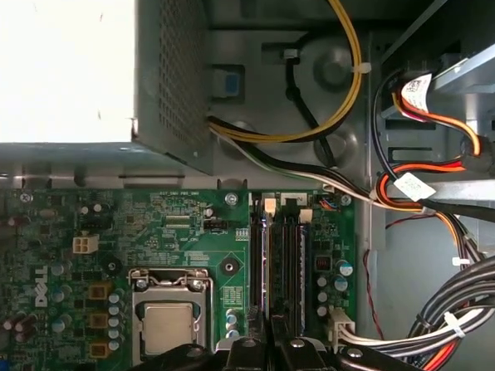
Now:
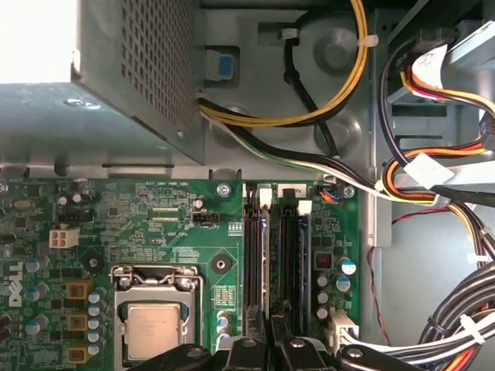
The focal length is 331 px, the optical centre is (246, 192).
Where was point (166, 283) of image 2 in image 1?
[179, 284]
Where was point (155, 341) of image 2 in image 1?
[170, 337]
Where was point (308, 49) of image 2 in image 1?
[308, 67]
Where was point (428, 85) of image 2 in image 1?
[415, 108]
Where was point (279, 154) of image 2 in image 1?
[282, 166]
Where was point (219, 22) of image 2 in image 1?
[226, 43]
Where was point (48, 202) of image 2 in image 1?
[70, 211]
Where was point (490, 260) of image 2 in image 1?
[472, 262]
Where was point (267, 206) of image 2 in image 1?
[272, 214]
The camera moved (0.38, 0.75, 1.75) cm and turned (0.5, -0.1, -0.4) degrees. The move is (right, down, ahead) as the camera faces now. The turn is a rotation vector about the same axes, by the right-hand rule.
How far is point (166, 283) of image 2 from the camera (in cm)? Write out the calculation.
In image 1: (179, 284)
Lens distortion: small
Corrected for the turn = (179, 284) rotated by (-0.5, 0.1, 0.4) degrees = (179, 287)
Shift in x = 179 - 166 = 13 px
Pixels from centre = 179 - 246 = -67 px
Depth = (focal length * move right - pixels from centre * move ahead) / shift = (331 * 0.38 - (-67) * 1.75) / 13 = (125.78 - (-117.25)) / 13 = 243.03 / 13 = 18.7 cm
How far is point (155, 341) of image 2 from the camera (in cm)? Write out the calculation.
In image 1: (170, 337)
Lens distortion: small
Corrected for the turn = (170, 337) rotated by (-0.5, 0.1, 0.4) degrees = (169, 340)
Shift in x = 169 - 155 = 14 px
Pixels from centre = 169 - 246 = -77 px
Depth = (focal length * move right - pixels from centre * move ahead) / shift = (331 * 0.38 - (-77) * 1.75) / 14 = (125.78 - (-134.75)) / 14 = 260.53 / 14 = 18.6 cm
